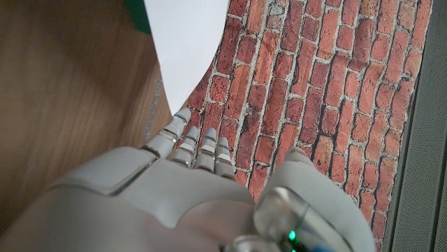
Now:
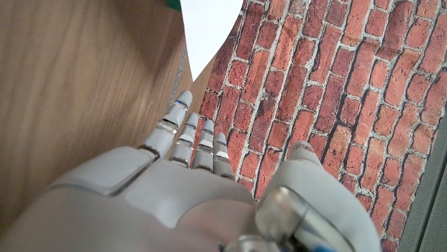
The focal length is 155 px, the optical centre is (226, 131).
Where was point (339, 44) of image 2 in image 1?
[315, 58]
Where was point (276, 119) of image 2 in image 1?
[261, 133]
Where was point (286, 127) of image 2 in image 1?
[272, 141]
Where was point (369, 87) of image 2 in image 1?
[344, 97]
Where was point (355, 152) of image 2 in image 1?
[338, 161]
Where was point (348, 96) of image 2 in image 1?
[327, 107]
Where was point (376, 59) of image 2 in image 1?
[348, 71]
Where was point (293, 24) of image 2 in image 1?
[271, 38]
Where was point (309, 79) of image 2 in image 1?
[290, 92]
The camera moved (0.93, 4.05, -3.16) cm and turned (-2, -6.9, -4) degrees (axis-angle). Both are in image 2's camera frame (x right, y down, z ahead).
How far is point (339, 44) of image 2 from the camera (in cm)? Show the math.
Match in image 1: (315, 58)
Lens distortion: small, but non-square pixels can throw off triangulation
Depth by eye ≈ 54.3 cm
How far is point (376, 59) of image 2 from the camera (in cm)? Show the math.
Match in image 1: (348, 71)
Lens distortion: small, but non-square pixels can throw off triangulation
Depth by eye ≈ 54.1 cm
